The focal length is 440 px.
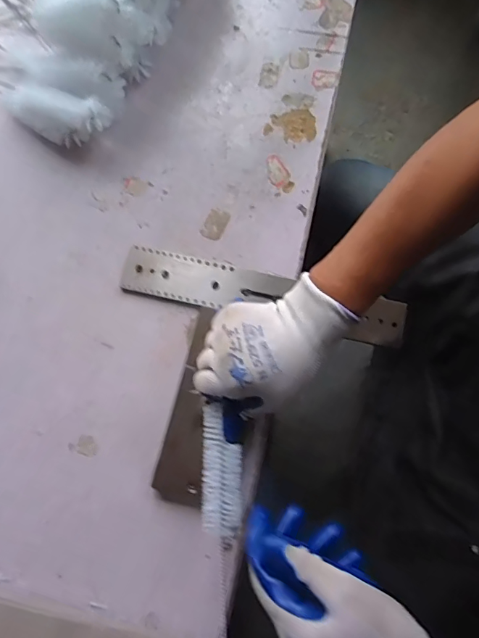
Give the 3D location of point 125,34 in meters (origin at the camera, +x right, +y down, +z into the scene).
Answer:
(-0.119, -0.304, 0.470)

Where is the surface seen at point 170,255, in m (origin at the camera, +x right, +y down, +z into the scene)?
(-0.072, -0.070, 0.487)

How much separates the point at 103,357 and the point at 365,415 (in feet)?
1.101

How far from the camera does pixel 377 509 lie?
1.651 ft

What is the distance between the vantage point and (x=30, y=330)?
19.42 inches

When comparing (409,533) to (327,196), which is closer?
(409,533)

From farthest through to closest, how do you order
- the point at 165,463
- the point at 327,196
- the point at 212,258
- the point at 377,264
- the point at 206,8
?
the point at 327,196 > the point at 206,8 > the point at 212,258 > the point at 165,463 > the point at 377,264

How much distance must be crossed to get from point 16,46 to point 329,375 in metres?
0.829

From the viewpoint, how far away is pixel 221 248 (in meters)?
0.489

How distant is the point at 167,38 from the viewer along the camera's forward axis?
536mm

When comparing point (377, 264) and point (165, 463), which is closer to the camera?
point (377, 264)

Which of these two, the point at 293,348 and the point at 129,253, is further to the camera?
the point at 129,253

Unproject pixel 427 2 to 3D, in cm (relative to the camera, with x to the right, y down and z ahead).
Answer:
(56.8, -95.1, 124.4)

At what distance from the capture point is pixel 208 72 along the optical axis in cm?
53.9

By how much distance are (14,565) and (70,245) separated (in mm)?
314

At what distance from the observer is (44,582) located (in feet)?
1.416

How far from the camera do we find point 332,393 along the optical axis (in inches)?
40.90

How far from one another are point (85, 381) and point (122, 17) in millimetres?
377

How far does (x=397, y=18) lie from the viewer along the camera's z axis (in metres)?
1.252

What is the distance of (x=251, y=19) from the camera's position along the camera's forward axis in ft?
1.787

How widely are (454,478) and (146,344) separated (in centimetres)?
35.6

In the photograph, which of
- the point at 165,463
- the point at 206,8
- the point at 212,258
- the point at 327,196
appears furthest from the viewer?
the point at 327,196

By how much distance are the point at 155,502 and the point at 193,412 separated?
90 mm
